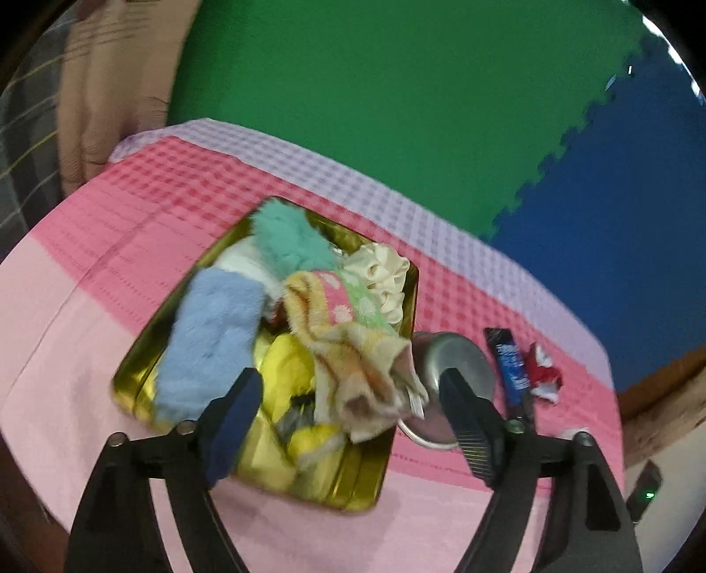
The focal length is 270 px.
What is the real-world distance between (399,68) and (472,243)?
1.107 ft

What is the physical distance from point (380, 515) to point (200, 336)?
19.0 cm

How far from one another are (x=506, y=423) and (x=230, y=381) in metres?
0.153

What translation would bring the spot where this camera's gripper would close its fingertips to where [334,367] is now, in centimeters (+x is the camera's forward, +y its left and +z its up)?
(2.4, 1.0, -0.5)

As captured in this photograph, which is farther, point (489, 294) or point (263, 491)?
point (489, 294)

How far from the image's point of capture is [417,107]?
35.8cm

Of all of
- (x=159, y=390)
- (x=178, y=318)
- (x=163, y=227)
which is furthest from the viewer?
(x=163, y=227)

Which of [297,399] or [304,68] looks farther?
[304,68]

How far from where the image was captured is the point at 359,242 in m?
0.272

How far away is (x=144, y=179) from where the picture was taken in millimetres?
263

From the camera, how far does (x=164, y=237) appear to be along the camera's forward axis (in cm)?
23.2

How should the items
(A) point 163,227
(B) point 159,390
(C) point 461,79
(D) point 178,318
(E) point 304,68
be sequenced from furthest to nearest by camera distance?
(E) point 304,68 → (C) point 461,79 → (A) point 163,227 → (D) point 178,318 → (B) point 159,390

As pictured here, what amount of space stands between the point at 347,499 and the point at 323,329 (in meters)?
0.112

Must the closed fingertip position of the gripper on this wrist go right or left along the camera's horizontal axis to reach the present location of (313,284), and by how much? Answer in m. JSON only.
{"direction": "left", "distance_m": 0.026}

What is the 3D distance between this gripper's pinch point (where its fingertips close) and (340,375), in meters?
0.020

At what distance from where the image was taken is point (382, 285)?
231 mm

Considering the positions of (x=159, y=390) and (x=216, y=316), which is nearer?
(x=159, y=390)

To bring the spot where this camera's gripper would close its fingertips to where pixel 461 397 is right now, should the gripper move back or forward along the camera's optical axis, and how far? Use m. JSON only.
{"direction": "back", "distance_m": 0.042}

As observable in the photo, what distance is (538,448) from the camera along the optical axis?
56mm

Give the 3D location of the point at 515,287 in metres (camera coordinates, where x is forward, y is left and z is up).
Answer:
(0.443, -0.307, 0.021)

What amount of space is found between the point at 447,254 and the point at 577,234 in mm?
312

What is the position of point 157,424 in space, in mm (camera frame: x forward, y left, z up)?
(131, 127, -82)

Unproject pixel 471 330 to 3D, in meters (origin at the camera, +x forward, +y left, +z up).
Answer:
(0.327, -0.155, -0.041)

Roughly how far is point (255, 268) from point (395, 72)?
0.391 metres

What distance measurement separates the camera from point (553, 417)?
0.293m

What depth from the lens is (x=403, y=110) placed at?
368mm

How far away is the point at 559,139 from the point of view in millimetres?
299
